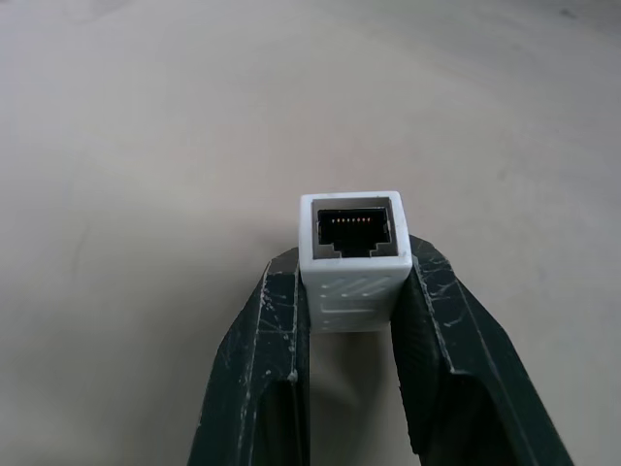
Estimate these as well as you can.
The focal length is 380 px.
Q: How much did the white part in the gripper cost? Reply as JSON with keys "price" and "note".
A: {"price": null, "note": "can't tell the price from a photo"}
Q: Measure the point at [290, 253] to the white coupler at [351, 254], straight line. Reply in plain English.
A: The estimated distance from the white coupler at [351, 254] to the point at [290, 253] is 1.4 cm.
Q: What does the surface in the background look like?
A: It's a plain, pale greyish surface, a bit out of focus.
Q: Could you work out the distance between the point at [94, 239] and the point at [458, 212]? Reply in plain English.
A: Measured in 3D, the distance from the point at [94, 239] to the point at [458, 212] is 11.3 cm.
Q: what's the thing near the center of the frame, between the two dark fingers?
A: a white Ethernet-style coupler
